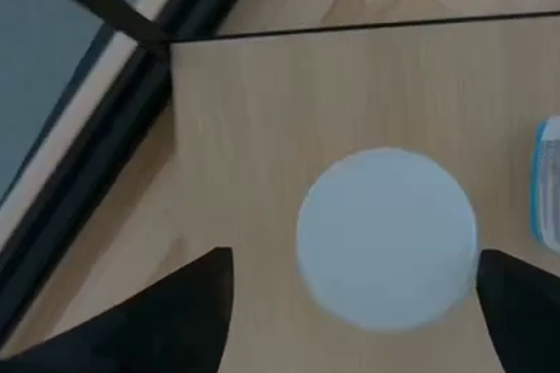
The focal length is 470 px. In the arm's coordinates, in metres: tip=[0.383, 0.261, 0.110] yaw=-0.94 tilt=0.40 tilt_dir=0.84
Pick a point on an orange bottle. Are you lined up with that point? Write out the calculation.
Orange bottle: at (385, 235)
Where the gripper would land: (366, 273)
Gap right in the image ≈ 0.004 m
Gap up in the image ≈ 0.009 m
Image right, in the arm's axes = (cos(yaw), sin(yaw)) = (cos(-0.94), sin(-0.94)) = (0.590, -0.808)
Image up, in the arm's axes = (-sin(yaw), cos(yaw)) = (0.808, 0.590)
Move = gap right * image right + gap up * image up = 0.004 * (0.590, -0.808) + 0.009 * (0.808, 0.590) = (0.010, 0.002) m
Goal = tip + move = (0.383, 0.261) + (0.010, 0.002) = (0.393, 0.263) m
Length of the move = sqrt(0.010^2 + 0.002^2) = 0.010 m
Lined up (within 0.02 m)? 0.010 < 0.02, so yes
